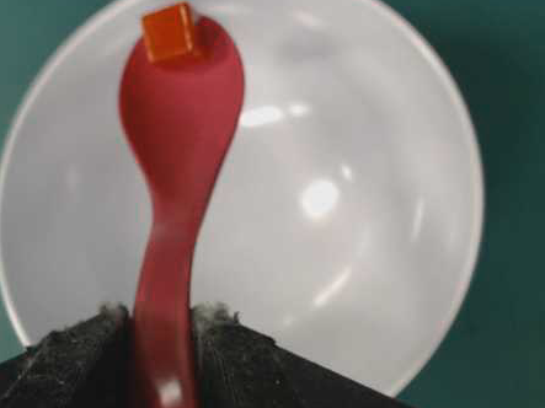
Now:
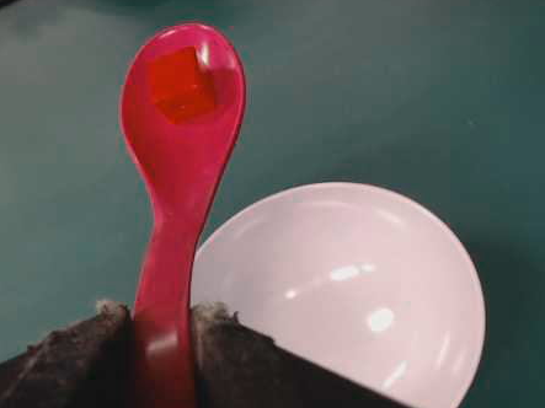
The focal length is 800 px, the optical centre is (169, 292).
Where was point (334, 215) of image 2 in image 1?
[240, 13]
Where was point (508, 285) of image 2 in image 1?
[498, 97]
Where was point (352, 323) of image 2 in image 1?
[275, 173]
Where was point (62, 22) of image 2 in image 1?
out of view
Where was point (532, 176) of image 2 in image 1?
out of view
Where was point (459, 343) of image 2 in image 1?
[439, 218]
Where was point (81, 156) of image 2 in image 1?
out of view
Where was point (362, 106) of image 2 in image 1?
out of view
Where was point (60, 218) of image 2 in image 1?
out of view
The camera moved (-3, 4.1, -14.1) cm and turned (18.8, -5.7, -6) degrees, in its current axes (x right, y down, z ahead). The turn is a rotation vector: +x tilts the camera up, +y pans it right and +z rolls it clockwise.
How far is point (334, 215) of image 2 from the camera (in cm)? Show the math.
In image 1: (240, 13)
Lens distortion: small
Corrected for the turn = (240, 13) rotated by (-18.8, 5.7, 6) degrees = (330, 296)
Parallax in y = 296 - 215 = 81 px
Pixels from centre = 296 - 292 = 4 px
Depth = (focal length × move down - pixels from centre × move ahead) / parallax = (800 × 4.1 - 4 × (-14.1)) / 81 = (3280 - (-56.4)) / 81 = 3336.4 / 81 = 41.2 cm
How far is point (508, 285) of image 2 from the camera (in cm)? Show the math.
In image 1: (498, 97)
Lens distortion: small
Corrected for the turn = (498, 97) rotated by (-18.8, 5.7, 6) degrees = (594, 401)
Parallax in y = 401 - 285 = 116 px
Pixels from centre = 401 - 292 = 109 px
Depth = (focal length × move down - pixels from centre × move ahead) / parallax = (800 × 4.1 - 109 × (-14.1)) / 116 = (3280 - (-1536.9)) / 116 = 4816.9 / 116 = 41.5 cm
